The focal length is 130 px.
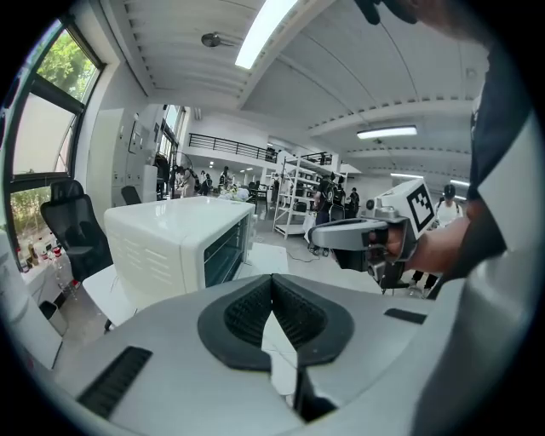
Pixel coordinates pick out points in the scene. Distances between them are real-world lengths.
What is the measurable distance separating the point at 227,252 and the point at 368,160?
538.7 centimetres

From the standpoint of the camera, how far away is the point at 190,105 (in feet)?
6.185

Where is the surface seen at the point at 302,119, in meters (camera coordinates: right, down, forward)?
(0.767, -2.320, 2.673)

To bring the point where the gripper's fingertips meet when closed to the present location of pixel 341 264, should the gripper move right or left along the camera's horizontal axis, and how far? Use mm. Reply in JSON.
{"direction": "right", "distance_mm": 113}

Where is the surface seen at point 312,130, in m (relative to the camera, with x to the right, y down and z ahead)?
(1.099, -2.263, 3.020)

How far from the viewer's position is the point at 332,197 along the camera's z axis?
6.800ft

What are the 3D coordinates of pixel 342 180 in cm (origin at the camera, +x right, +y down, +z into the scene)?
(213.6, -100.4, 349.1)

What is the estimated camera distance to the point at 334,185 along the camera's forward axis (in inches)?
82.18

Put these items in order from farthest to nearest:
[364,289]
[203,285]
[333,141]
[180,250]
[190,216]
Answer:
[333,141] > [364,289] > [190,216] > [203,285] > [180,250]

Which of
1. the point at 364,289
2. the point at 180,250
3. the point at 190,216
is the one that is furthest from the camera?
the point at 364,289

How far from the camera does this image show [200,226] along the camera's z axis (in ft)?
0.633

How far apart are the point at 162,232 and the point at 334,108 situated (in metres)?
3.182

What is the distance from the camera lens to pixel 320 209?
2357 millimetres

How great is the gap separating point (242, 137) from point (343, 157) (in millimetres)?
4122

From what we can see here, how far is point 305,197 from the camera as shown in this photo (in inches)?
122.86

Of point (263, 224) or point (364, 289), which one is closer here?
point (364, 289)

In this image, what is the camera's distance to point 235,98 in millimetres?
2067

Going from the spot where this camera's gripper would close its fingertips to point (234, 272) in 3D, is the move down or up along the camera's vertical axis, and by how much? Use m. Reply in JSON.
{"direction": "down", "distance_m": 0.157}

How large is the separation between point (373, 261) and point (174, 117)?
6475 mm

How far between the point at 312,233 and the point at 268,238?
9.290ft

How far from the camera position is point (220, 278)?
1.049ft

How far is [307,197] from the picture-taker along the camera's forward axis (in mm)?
3268

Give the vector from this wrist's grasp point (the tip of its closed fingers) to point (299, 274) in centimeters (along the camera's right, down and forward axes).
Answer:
(39.9, 82.4, 163.4)

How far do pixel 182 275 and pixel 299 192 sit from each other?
3221mm

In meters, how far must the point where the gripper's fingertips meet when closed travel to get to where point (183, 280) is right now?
0.145

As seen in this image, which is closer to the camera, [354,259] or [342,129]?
[354,259]

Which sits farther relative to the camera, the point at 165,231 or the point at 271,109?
the point at 271,109
